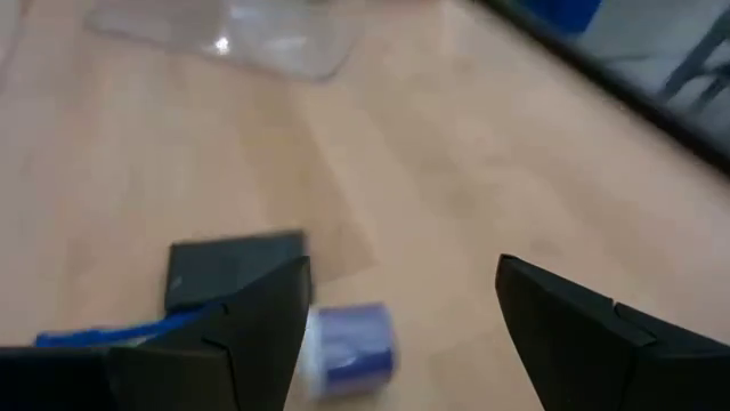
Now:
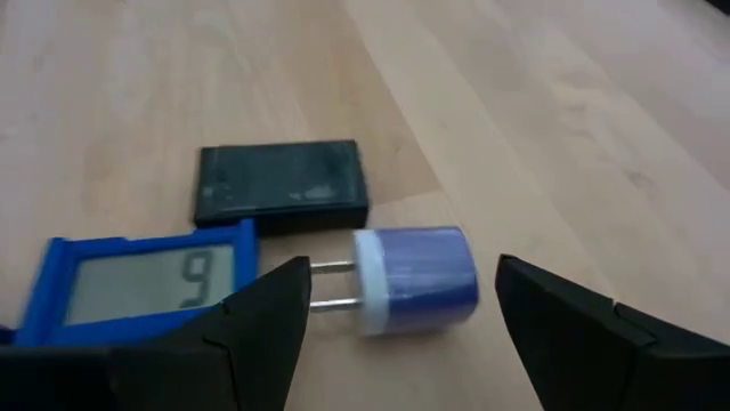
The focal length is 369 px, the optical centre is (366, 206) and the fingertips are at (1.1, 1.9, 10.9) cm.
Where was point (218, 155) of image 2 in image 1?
[186, 251]
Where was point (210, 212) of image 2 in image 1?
[179, 301]
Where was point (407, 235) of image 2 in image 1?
[342, 314]
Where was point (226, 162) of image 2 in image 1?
[193, 257]
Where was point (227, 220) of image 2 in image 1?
[194, 308]
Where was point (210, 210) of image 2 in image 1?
[179, 299]
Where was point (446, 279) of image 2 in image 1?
[370, 349]
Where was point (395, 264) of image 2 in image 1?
[331, 339]
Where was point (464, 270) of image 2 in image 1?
[384, 341]
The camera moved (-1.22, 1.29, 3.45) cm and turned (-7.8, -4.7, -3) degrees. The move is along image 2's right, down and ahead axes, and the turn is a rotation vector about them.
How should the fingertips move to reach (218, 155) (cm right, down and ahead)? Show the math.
Same point in image 1: (186, 251)
Lens distortion: small
With the camera's turn undone = (186, 251) rotated by (7.8, 4.7, 3) degrees = (222, 192)
Parallax in y = 192 - 155 = 37 px
Pixels from centre = 192 - 206 = -14 px
Depth = (focal length * move down - pixels from centre * move ahead) / parallax = (369 * 1.29 - (-14) * 3.45) / 37 = (476.01 - (-48.3)) / 37 = 524.31 / 37 = 14.2 cm
Right of the camera = (x - centre x) * depth / focal length = (218 - 366) * 14.2 / 369 = -5.7 cm
Down from the camera = (y - centre y) * depth / focal length = (155 - 206) * 14.2 / 369 = -2.0 cm
From the fingertips = (right, down, depth) - fingertips = (-5.7, -2.0, 14.2) - (1.1, 1.9, 10.9) = (-6.8, -3.9, 3.3) cm
Between the fingers? no
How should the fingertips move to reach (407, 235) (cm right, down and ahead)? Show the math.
Same point in image 1: (342, 314)
Lens distortion: small
With the camera's turn undone = (342, 314) rotated by (7.8, 4.7, 3) degrees = (368, 260)
Parallax in x = 368 - 407 = -39 px
Pixels from centre = 368 - 366 = 2 px
Depth = (focal length * move right - pixels from centre * move ahead) / parallax = (369 * (-1.22) - 2 * 3.45) / (-39) = (-450.18 - 6.9) / (-39) = -457.08 / (-39) = 11.7 cm
Right of the camera = (x - centre x) * depth / focal length = (407 - 366) * 11.7 / 369 = 1.3 cm
Down from the camera = (y - centre y) * depth / focal length = (235 - 206) * 11.7 / 369 = 0.9 cm
From the fingertips = (right, down, depth) - fingertips = (1.3, 0.9, 11.7) - (1.1, 1.9, 10.9) = (0.2, -1.0, 0.8) cm
Between the fingers? maybe
